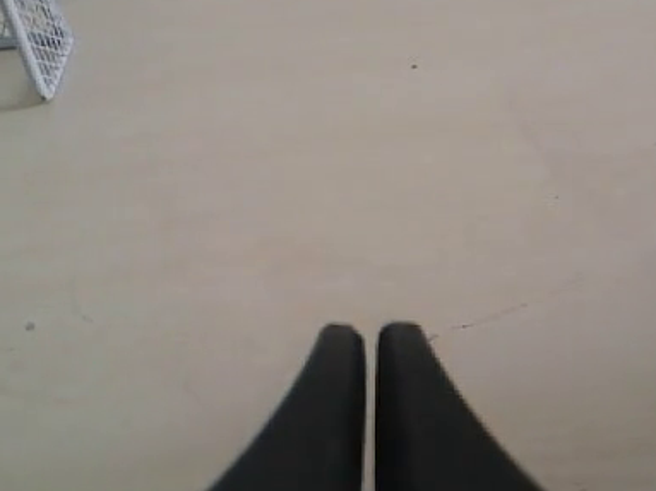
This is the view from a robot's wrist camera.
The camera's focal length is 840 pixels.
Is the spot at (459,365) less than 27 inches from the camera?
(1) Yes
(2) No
(1) Yes
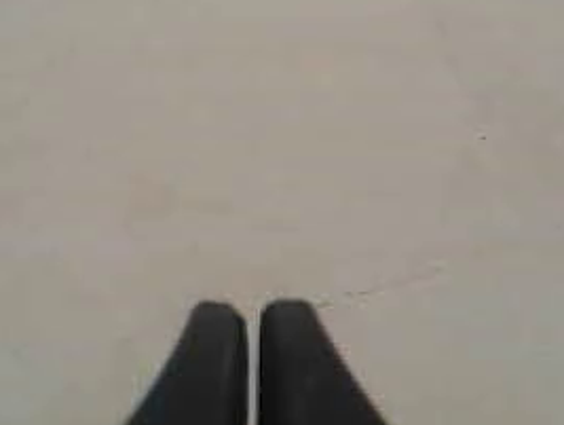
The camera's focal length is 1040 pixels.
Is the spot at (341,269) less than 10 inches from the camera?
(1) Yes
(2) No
(2) No
